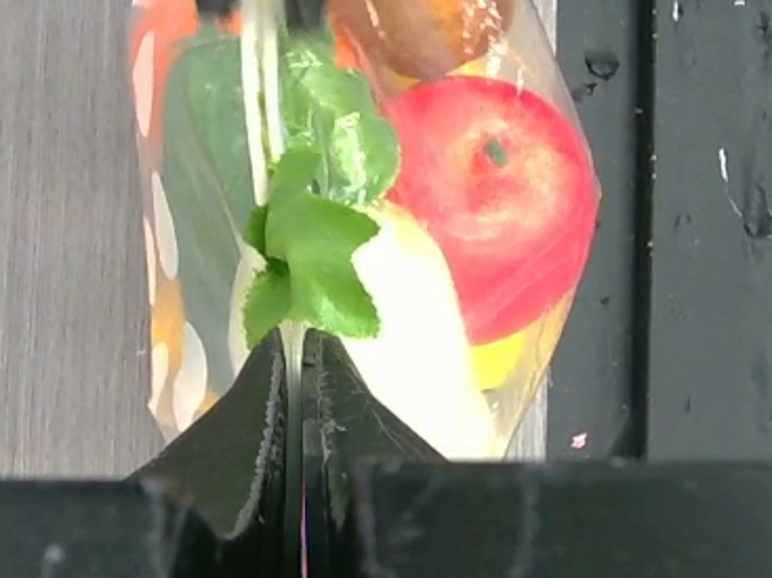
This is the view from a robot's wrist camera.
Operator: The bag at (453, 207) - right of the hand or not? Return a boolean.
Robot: true
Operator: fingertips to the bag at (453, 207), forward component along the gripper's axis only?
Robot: 0.05 m
